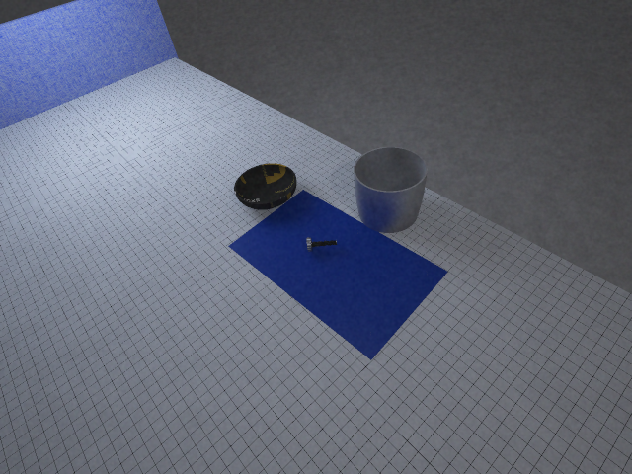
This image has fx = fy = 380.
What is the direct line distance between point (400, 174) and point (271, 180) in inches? 12.3 in
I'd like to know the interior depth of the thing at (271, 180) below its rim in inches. 1.5 in
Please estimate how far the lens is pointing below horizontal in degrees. 47 deg
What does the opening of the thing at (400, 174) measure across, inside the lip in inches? 5.3 in
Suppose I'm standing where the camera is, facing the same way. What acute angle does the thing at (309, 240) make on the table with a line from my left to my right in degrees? 1 deg
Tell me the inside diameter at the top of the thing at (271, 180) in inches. 5.4 in
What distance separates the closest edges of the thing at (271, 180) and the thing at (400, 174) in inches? 5.6 in
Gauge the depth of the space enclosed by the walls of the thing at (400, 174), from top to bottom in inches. 4.3 in
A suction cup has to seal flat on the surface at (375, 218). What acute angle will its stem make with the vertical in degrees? 85 deg
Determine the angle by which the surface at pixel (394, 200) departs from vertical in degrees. 1 deg
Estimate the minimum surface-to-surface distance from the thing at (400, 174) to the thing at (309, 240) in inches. 3.0 in
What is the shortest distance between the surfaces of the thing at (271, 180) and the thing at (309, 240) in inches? 4.6 in
